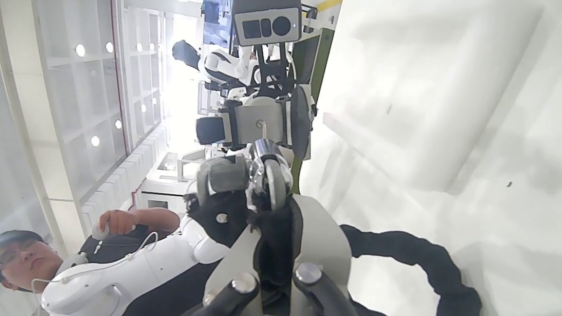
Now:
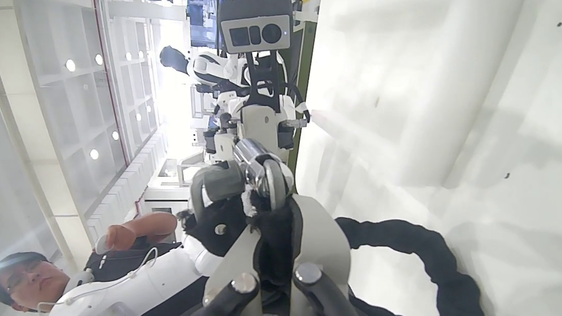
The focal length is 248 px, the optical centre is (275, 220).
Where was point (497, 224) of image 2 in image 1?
[495, 229]
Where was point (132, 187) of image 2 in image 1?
[130, 178]
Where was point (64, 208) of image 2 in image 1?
[59, 192]
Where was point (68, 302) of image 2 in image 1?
[64, 281]
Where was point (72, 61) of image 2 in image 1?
[82, 46]
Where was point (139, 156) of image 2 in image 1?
[140, 147]
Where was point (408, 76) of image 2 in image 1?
[421, 87]
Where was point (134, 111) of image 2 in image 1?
[139, 102]
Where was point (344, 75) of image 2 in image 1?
[357, 82]
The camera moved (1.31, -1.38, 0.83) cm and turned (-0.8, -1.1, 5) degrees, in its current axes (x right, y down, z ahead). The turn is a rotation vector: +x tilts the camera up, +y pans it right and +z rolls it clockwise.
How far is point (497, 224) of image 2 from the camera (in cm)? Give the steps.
In image 1: (495, 229)
Lens distortion: too large to triangulate
Depth by eye ≈ 17.6 cm
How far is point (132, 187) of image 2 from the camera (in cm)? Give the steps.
In image 1: (130, 178)
Lens distortion: small
Without the rotation = (130, 178) rotated by (0.8, 1.1, -5) degrees = (133, 187)
Parallax in x = 133 − 132 = 1 px, too small to triangulate
Depth by eye ≈ 575.6 cm
